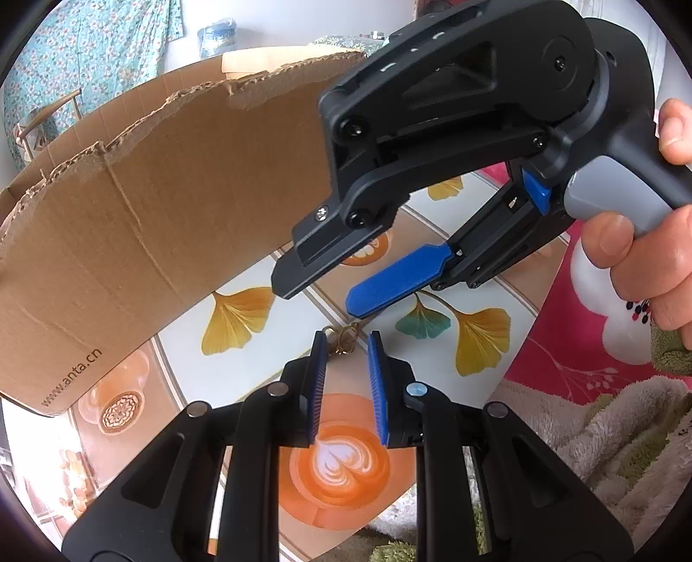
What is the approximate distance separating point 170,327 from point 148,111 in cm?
24.0

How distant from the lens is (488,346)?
0.133m

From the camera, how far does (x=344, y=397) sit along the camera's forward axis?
11.6 centimetres

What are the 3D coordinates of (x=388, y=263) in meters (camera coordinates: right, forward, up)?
(0.026, 0.167, 0.007)

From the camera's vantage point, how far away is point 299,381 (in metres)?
0.085

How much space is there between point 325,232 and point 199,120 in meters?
0.070

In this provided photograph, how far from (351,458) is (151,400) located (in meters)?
0.110

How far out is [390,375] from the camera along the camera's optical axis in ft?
0.293

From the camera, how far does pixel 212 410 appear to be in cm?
6.8

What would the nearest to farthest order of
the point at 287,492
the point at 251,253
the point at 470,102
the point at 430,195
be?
the point at 470,102 → the point at 287,492 → the point at 251,253 → the point at 430,195

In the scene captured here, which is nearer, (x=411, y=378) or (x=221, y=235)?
(x=411, y=378)

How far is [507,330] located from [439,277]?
6.5 centimetres

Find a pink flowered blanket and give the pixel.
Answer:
(583, 346)

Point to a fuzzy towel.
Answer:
(606, 432)

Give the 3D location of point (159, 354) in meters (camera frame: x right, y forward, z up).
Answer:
(-0.109, 0.121, -0.046)

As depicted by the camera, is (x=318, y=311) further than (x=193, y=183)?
Yes

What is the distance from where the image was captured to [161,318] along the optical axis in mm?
125

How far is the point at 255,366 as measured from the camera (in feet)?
0.405

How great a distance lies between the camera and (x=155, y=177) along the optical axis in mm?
80

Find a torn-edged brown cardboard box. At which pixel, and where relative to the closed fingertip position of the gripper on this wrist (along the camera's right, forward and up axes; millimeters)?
[152,216], offset (-84, -41, 60)

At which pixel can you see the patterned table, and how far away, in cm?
(432, 359), 12.9 cm
